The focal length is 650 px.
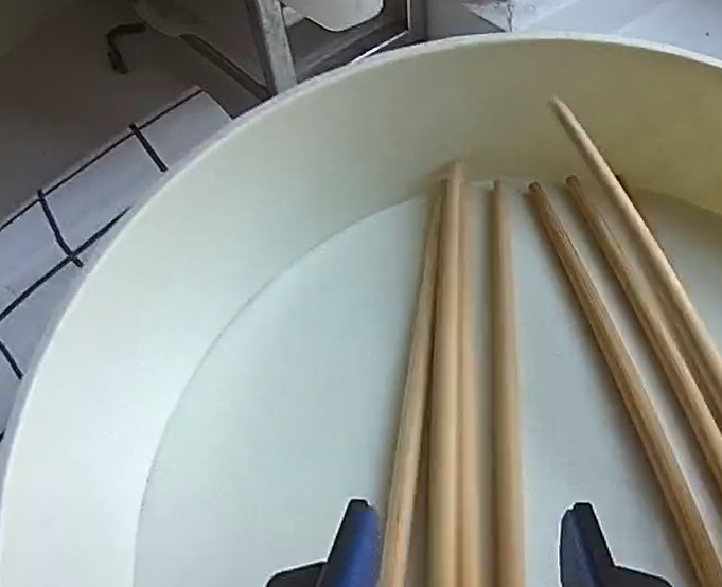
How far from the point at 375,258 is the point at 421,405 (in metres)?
0.053

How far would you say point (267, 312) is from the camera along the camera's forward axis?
0.668ft

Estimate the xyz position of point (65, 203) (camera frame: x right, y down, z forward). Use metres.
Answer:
(-0.117, -0.037, 0.235)

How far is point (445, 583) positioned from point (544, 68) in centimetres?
15.1

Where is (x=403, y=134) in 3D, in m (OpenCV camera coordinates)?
(0.012, -0.049, 0.197)

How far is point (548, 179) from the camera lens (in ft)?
0.710

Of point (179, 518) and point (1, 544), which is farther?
point (179, 518)

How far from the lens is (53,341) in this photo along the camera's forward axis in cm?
14.2

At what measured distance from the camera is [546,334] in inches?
7.49

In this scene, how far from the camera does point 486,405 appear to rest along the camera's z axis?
0.588 ft

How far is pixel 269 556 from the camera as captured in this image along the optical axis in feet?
0.544

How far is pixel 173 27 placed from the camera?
29.9 centimetres

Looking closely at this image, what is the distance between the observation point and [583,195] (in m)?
0.210

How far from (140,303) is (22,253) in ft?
0.316

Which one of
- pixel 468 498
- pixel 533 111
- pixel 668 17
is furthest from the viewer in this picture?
pixel 668 17

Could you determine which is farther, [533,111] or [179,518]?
[533,111]

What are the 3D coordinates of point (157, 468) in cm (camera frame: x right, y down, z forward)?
(-6.2, 5.0, 18.2)

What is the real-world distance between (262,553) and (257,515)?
11 millimetres

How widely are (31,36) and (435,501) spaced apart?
0.375 meters

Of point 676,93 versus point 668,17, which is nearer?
point 676,93

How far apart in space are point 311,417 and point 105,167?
13.5 cm

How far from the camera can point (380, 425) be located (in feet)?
0.596

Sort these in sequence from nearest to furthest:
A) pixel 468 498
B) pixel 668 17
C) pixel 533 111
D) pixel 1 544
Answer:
pixel 1 544, pixel 468 498, pixel 533 111, pixel 668 17
